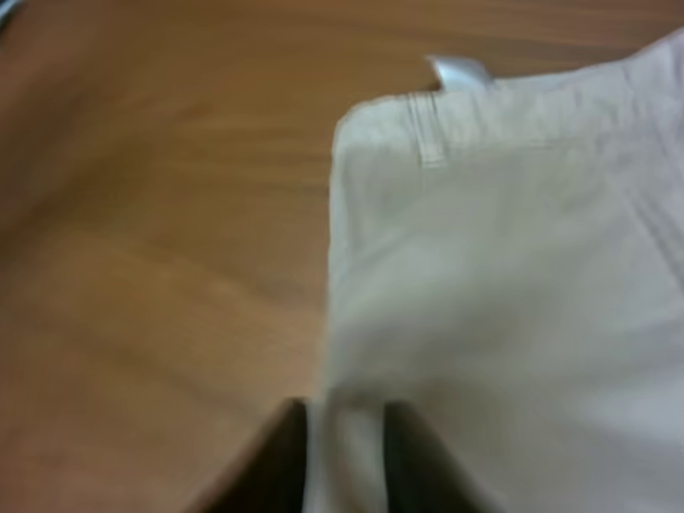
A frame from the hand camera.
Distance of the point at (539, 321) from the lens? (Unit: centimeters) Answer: 25.1 cm.
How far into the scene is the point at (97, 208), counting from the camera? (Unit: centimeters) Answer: 37.0 cm.
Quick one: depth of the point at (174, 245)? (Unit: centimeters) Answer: 34.6 cm.
